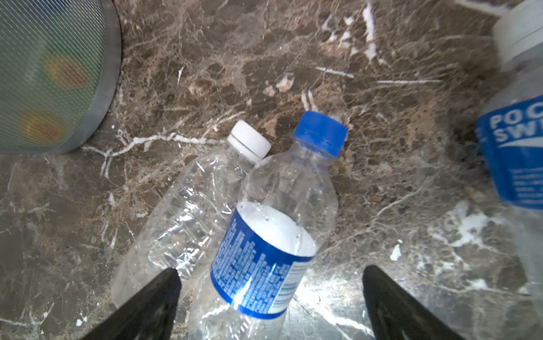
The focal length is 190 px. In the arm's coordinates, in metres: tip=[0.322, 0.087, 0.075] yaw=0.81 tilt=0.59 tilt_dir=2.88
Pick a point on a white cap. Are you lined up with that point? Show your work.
White cap: at (246, 139)
Spot straight below the gripper: (272, 271)
Gap right in the picture: about -0.027 m
Gap up in the picture: about 0.071 m
Picture right, in the arm's axes = (cos(yaw), sin(yaw)) = (cos(0.81), sin(0.81)) = (0.689, 0.724)
Picture up, in the arm's axes = (-sin(yaw), cos(yaw)) = (-0.724, 0.689)
Move = gap right * picture right + gap up * picture up = -0.027 * (0.689, 0.724) + 0.071 * (-0.724, 0.689) = (-0.070, 0.029) m
Target = tip + move = (0.322, 0.087) + (-0.070, 0.029) = (0.252, 0.116) m
Length of the move = sqrt((-0.070)^2 + 0.029^2) = 0.076 m
Lined up (within 0.02 m)? 0.076 >= 0.02, so no
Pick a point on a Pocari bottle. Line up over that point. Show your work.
Pocari bottle: at (249, 300)
Spot straight below the gripper: (272, 271)
Gap right in the picture: about -0.013 m
Gap up in the picture: about -0.017 m
Picture right, in the arm's axes = (cos(yaw), sin(yaw)) = (cos(0.81), sin(0.81)) = (0.689, 0.724)
Picture up, in the arm's axes = (-sin(yaw), cos(yaw)) = (-0.724, 0.689)
Move = gap right * picture right + gap up * picture up = -0.013 * (0.689, 0.724) + (-0.017) * (-0.724, 0.689) = (0.003, -0.021) m
Target = tip + move = (0.322, 0.087) + (0.003, -0.021) = (0.325, 0.066) m
Length of the move = sqrt(0.003^2 + (-0.021)^2) = 0.021 m
Lined up already (within 0.02 m)? 0.021 >= 0.02, so no
